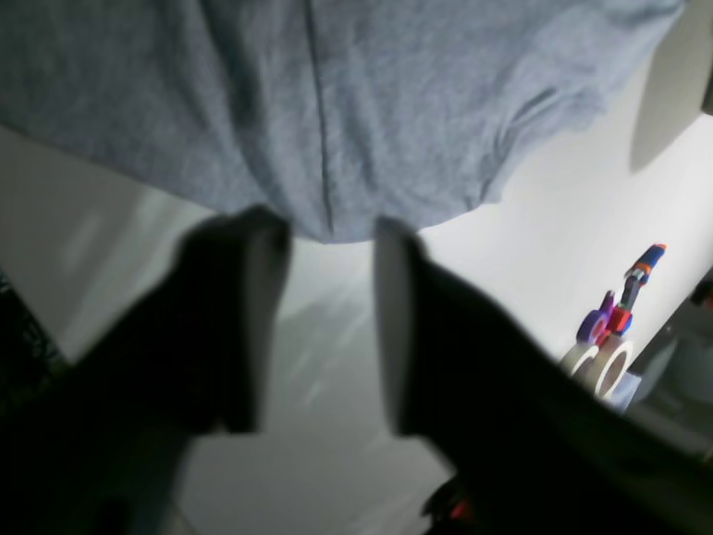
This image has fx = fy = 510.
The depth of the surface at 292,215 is 0.26 m.
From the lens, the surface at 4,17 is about 0.15 m away.
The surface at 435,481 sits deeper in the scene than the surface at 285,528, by 0.21 m.
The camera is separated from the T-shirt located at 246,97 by 0.22 m.
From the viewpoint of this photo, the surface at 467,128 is 0.34 m away.
